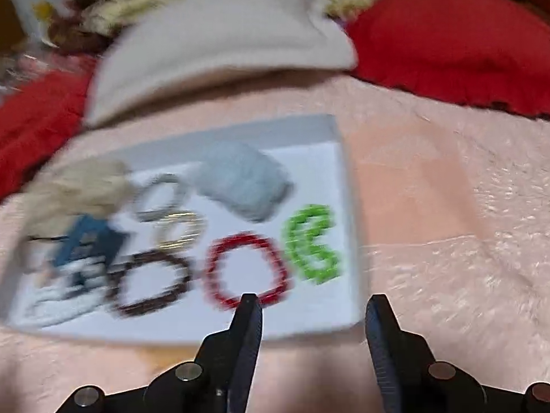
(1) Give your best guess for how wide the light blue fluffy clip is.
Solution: About 7.7 cm.
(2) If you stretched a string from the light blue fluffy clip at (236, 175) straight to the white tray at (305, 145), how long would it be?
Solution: About 9.4 cm.
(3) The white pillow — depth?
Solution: About 37.5 cm.
